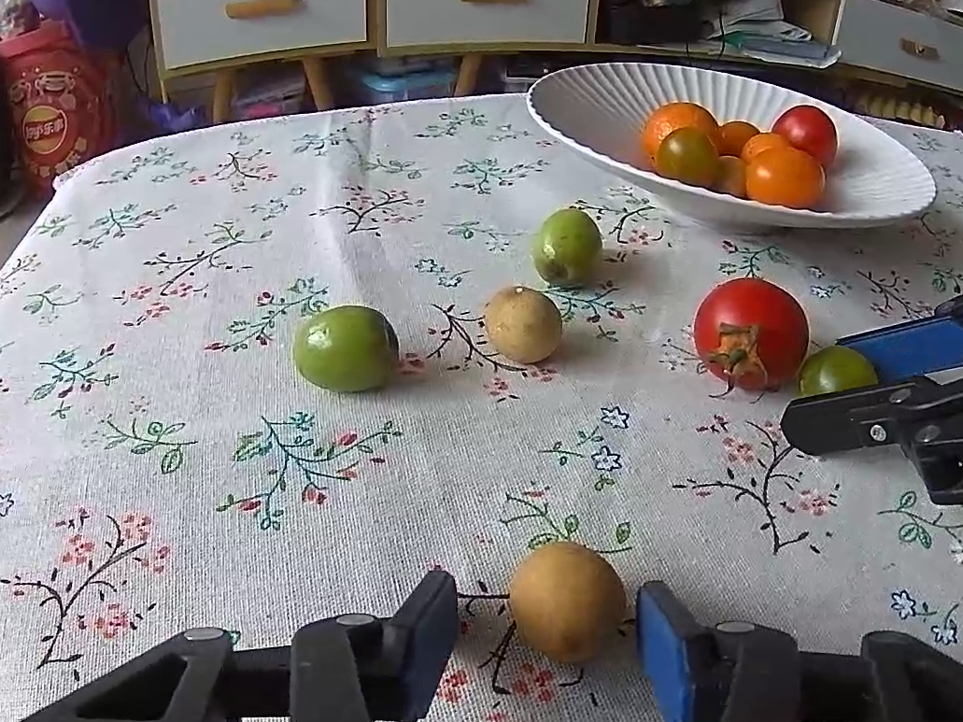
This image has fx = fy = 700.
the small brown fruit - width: 27 mm.
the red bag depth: 910 mm.
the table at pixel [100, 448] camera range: 188 mm.
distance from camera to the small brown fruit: 144 mm.
